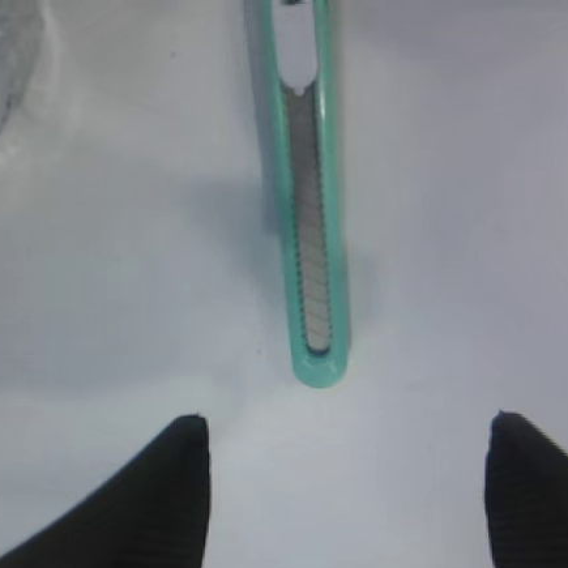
Input: Where is the teal knife at (312,196) relative to my fingertips, in my own frame (meters)?
Output: 0.009 m to the left, 0.039 m up, 0.051 m forward
